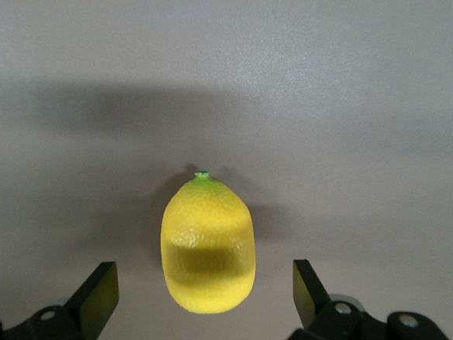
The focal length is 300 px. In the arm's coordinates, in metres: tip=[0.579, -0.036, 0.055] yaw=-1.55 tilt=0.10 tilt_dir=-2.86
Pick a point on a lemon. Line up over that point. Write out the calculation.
Lemon: pixel (207, 239)
Going straight down, the gripper lands at: (205, 262)
Offset right in the picture ~ 0.001 m
Offset up in the picture ~ 0.013 m
Picture right, in the arm's axes = (cos(yaw), sin(yaw)) = (cos(-1.55), sin(-1.55)) = (0.021, -1.000)
Picture up, in the arm's axes = (-sin(yaw), cos(yaw)) = (1.000, 0.021)
Move = offset right * picture right + offset up * picture up = 0.001 * (0.021, -1.000) + 0.013 * (1.000, 0.021) = (0.013, -0.001) m
Goal = tip + move = (0.579, -0.036) + (0.013, -0.001) = (0.592, -0.037) m
Distance to move = sqrt(0.013**2 + (-0.001)**2) = 0.013 m
Lined up before the move (within 0.02 m)? 0.013 < 0.02, so yes
